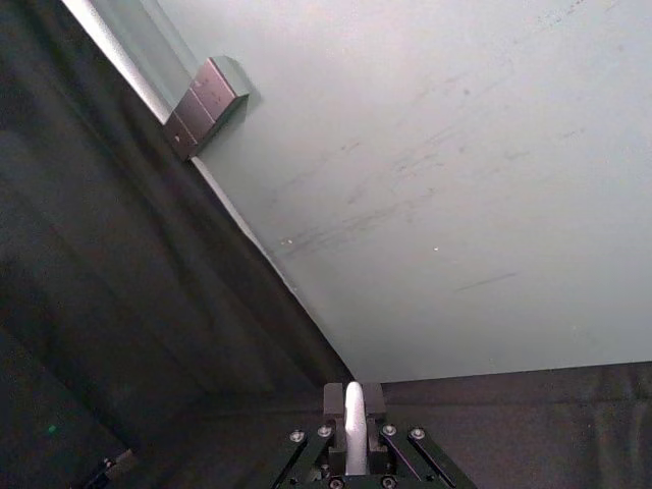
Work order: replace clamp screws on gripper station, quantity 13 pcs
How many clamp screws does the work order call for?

13 pcs

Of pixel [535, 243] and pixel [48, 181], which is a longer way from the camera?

pixel [48, 181]

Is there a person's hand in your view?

No, there isn't.

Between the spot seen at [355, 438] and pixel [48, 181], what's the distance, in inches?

about 37.5 inches

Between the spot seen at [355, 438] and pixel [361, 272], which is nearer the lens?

the spot seen at [355, 438]

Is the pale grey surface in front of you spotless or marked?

It is marked with dark smudges and scuffs.

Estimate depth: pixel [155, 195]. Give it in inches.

about 36.8 inches

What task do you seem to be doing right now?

No clear task is visible; the gripper is just near a mostly bare grey surface with dark fabric around it.

